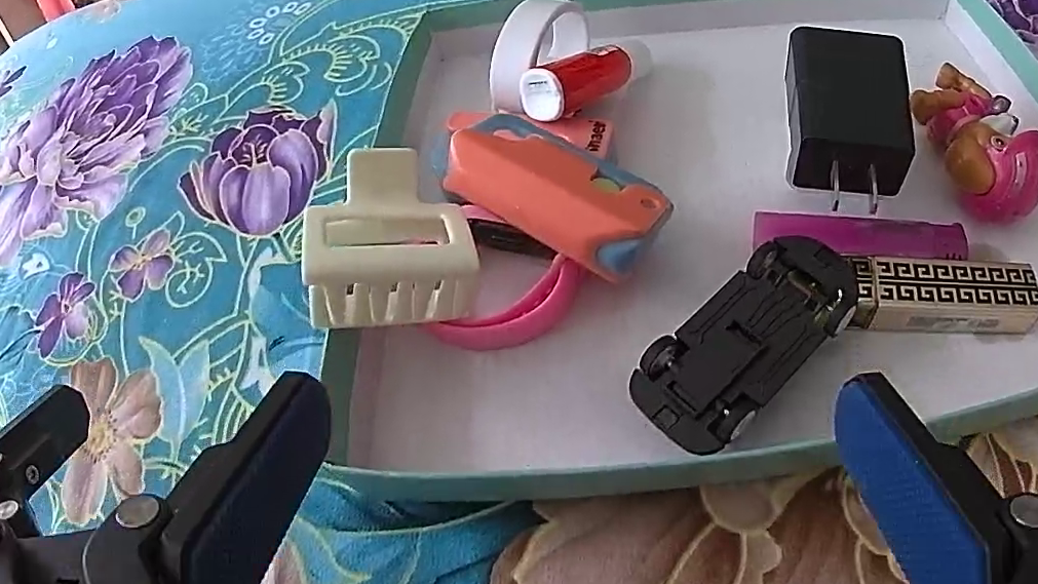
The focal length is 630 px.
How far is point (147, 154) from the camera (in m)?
0.298
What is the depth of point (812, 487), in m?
0.159
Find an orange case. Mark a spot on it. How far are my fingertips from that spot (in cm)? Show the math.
Where the fingertips would meet: pixel (583, 375), depth ≈ 12.9 cm
Orange case: pixel (551, 205), depth ≈ 18.6 cm
Ahead = object depth - fingertip depth = 18.6 - 12.9 = 5.7 cm
Right of the fingertips ≈ -0.9 cm
Down from the fingertips ≈ -3.5 cm
Total distance = √(ahead² + right² + down²) = √(5.7² + (-0.9)² + (-3.5)²) = 6.7 cm
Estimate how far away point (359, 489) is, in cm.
16.1
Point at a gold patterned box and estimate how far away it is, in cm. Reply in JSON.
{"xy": [952, 298], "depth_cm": 17.4}
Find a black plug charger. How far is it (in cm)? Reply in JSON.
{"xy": [849, 113], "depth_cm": 18.3}
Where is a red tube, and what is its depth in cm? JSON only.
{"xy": [582, 82], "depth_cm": 23.8}
